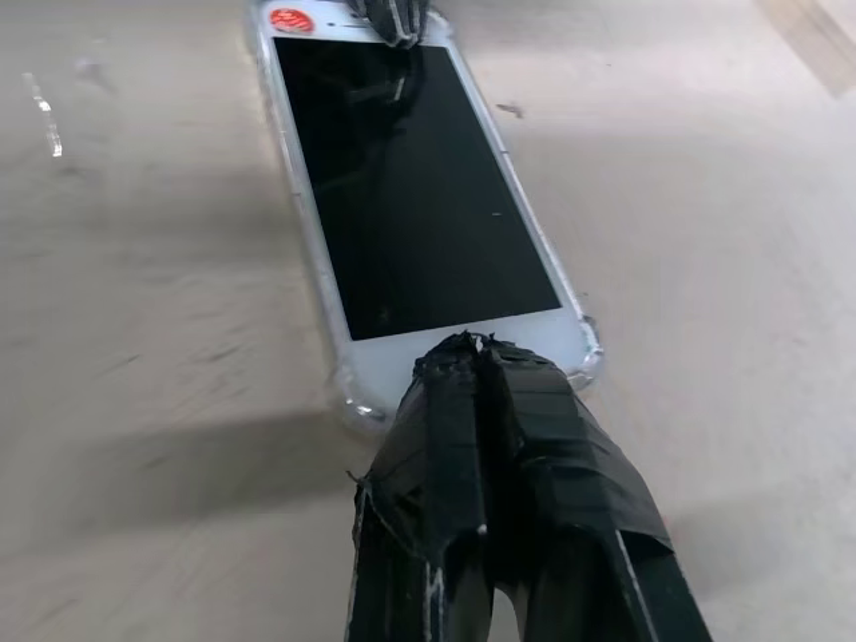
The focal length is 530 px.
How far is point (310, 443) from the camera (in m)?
0.096
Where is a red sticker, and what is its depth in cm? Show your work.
Position in the image: (288, 20)
Edge pixels: (269, 18), (313, 22)
Size in pixels = sqrt((313 - 269)^2 + (22 - 18)^2) = 44 px
Physical size: about 1.1 cm
Depth = focal length * physical size / size in pixels = 530 * 1.1 / 44 = 13.2 cm
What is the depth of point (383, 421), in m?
0.098
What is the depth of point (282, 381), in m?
0.100
